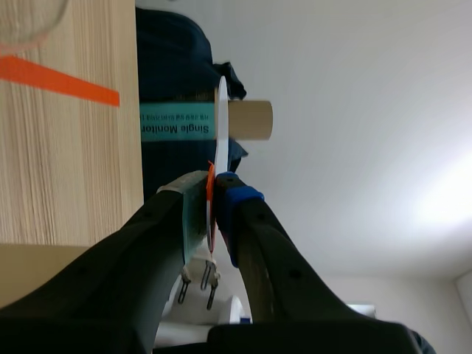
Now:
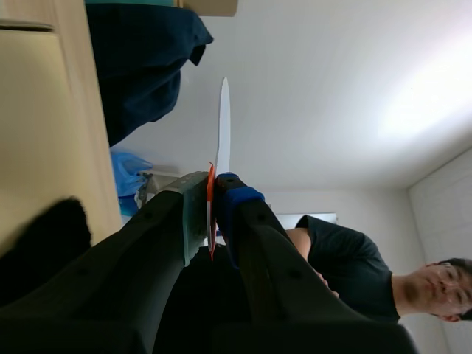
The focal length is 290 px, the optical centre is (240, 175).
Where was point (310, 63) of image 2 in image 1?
[339, 158]
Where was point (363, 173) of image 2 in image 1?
[402, 261]
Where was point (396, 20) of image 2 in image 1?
[422, 122]
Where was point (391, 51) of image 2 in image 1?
[421, 148]
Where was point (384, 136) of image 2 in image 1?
[421, 225]
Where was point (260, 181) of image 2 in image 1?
hidden
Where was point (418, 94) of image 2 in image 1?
[454, 186]
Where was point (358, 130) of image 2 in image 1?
[393, 219]
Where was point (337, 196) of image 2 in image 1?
[374, 285]
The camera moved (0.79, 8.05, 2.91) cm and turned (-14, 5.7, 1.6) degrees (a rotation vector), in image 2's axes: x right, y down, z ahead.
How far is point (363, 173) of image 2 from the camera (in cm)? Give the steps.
In image 1: (402, 261)
Lens distortion: small
With the camera's turn undone = (402, 261) rotated by (14, -5.7, -1.6) degrees = (362, 182)
Disparity in y = 182 - 173 = 9 px, too small to triangulate
Estimated depth ≈ 221.6 cm
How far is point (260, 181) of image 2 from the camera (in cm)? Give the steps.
In image 1: hidden, so can't triangulate
Estimated depth ≈ 229.6 cm
